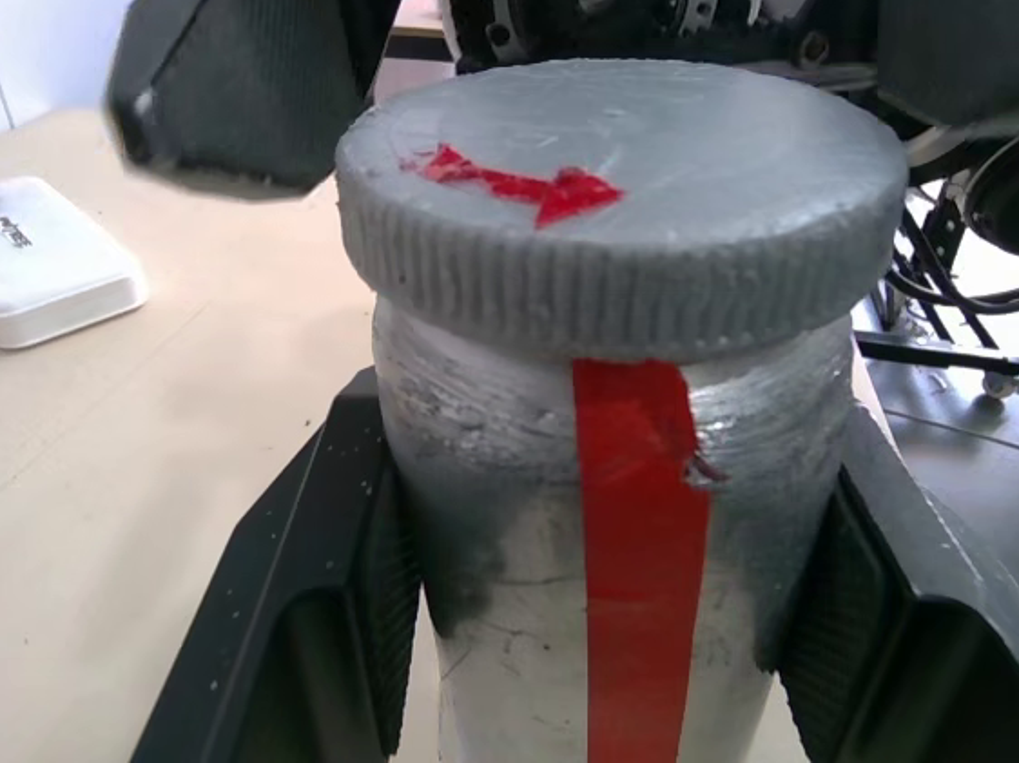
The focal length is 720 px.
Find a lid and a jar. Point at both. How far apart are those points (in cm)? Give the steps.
Lid: pixel (626, 202), depth ≈ 5.4 cm
Jar: pixel (610, 530), depth ≈ 5.8 cm
Offset across the image ≈ 2.6 cm
Depth offset = 5.8 - 5.4 = 0.4 cm
Total distance = sqrt(offset across the image^2 + depth offset^2) = sqrt(2.6^2 + 0.4^2) = 2.6 cm
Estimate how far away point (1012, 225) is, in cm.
28.3
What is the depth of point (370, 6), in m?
0.10
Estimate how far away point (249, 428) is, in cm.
30.8
